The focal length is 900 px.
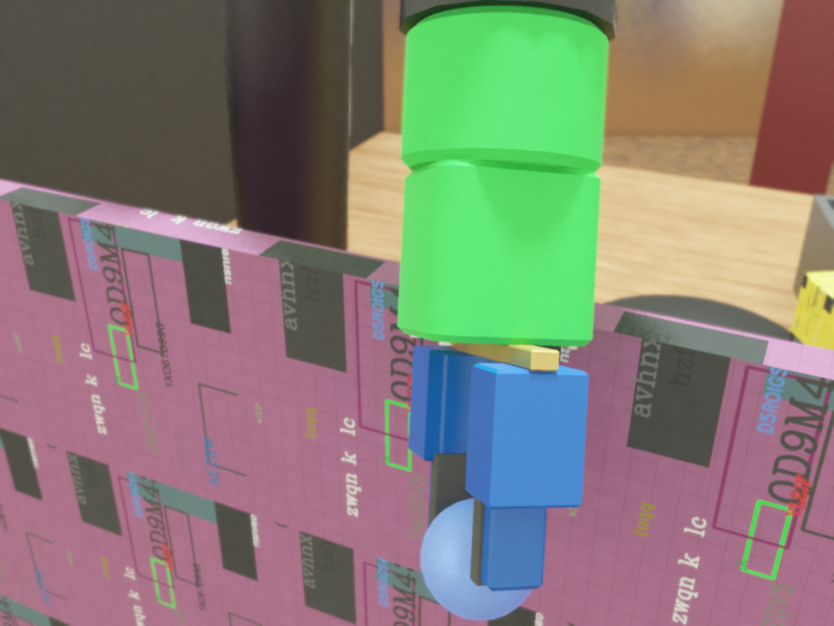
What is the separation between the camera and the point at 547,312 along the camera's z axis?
0.279m

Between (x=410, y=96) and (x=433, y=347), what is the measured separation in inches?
3.69

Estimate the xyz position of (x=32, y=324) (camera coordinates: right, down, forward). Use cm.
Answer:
(-19.9, 0.6, 46.6)

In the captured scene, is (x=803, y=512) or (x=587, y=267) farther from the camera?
(x=803, y=512)

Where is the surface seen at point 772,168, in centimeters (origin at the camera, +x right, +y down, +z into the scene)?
(83.6, -34.0, 211.7)

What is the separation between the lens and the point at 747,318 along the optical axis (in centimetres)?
99.4

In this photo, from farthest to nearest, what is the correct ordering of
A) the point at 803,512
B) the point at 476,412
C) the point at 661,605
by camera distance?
the point at 661,605, the point at 803,512, the point at 476,412

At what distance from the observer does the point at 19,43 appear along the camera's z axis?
0.879m

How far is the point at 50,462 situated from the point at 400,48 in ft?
12.104

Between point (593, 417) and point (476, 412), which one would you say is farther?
point (593, 417)

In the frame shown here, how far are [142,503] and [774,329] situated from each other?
0.722 m

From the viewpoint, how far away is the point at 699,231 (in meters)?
1.246

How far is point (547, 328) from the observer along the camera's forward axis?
0.279 m

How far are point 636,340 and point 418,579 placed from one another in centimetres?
17.4

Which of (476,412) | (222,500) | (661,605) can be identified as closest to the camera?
(476,412)

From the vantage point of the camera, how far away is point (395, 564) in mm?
427

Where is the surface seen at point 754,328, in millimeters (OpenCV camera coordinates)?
(367, 16, 979)

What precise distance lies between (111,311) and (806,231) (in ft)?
2.847

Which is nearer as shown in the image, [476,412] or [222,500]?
[476,412]

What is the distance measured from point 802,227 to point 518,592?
43.76 inches

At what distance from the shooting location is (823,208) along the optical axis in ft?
3.282

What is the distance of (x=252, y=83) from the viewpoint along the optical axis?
486 mm

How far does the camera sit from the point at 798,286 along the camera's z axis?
106.6cm
